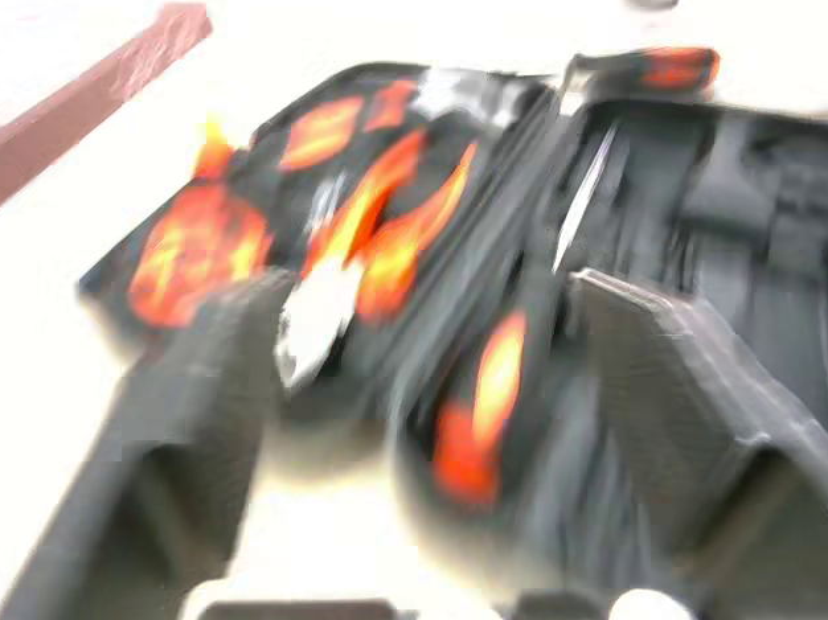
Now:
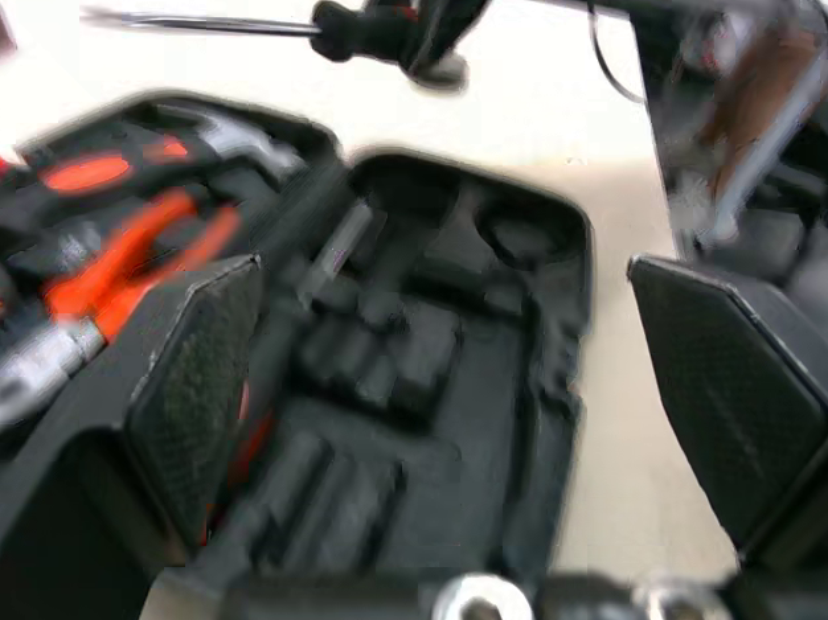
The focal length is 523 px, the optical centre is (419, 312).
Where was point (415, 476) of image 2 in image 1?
hidden
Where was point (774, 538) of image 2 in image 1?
on the gripper
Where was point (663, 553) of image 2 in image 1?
out of view
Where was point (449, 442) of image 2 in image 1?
hidden
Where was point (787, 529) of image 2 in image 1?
on the gripper
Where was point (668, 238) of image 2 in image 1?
out of view
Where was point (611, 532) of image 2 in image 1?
out of view
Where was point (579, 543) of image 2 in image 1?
out of view
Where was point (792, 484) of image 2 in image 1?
on the gripper
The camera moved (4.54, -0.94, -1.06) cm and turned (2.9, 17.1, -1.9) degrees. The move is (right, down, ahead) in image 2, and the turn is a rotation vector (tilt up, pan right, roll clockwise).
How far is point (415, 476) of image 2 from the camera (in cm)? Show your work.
Match in image 1: hidden, so can't triangulate
Depth by eye ~ 19.5 cm
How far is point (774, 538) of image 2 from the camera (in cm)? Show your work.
Match in image 1: it moves with the camera, so can't triangulate
Depth by eye ~ 6.3 cm
